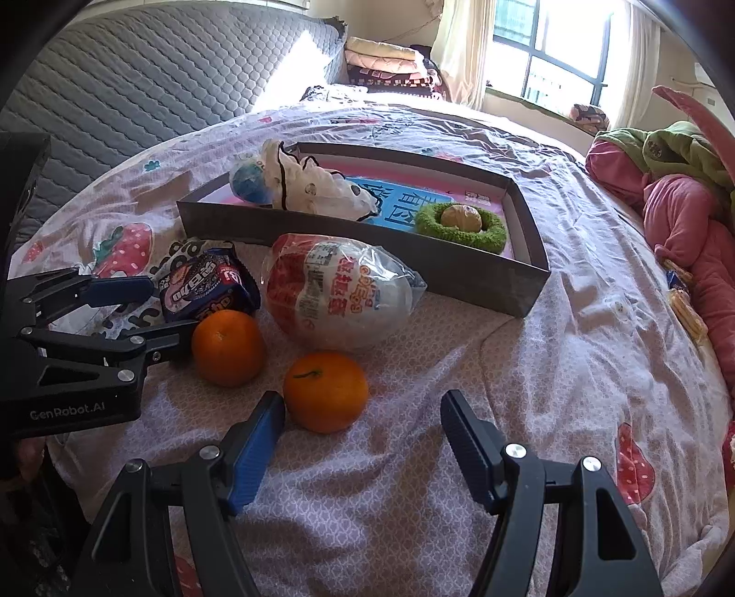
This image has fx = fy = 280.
what is distance of the point at <340, 419> to the camera 11.1 centimeters
what is distance of the point at <148, 368> to the camera 12.7 centimeters
what is distance of the point at <579, 271> to the camera 21.3 centimeters
what is distance of the point at <212, 229> to the camera 20.2 centimeters
what is distance of the point at <564, 141> to the camera 177.5 centimeters
what is distance of the point at <554, 354> to the camera 13.9 centimeters
In three-dimensional space, how far apart are the point at <579, 271> and the point at <243, 103>? 113.3 centimeters
